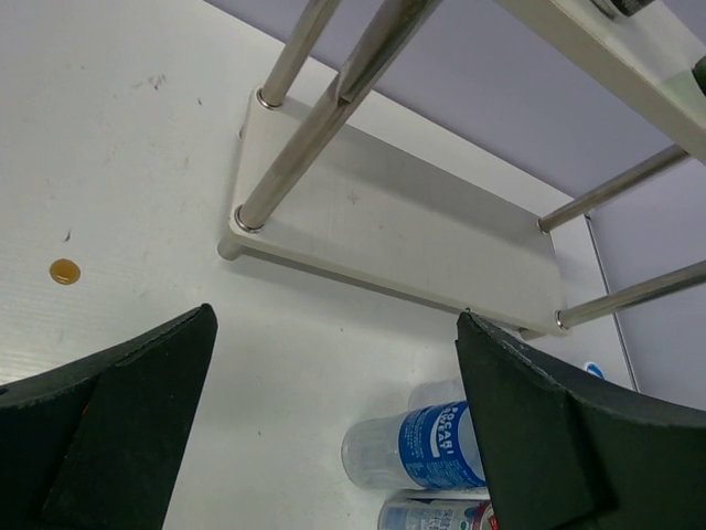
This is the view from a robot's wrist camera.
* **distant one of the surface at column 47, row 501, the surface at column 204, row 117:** The surface at column 204, row 117.
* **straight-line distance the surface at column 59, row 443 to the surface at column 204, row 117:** 48.8 centimetres.
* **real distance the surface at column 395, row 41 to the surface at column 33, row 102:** 36.5 centimetres.
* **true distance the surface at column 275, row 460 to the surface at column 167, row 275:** 19.9 centimetres.
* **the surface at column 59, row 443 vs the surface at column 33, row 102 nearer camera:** The surface at column 59, row 443.
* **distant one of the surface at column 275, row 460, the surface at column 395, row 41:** The surface at column 275, row 460.
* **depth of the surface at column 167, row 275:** 40.5 centimetres.
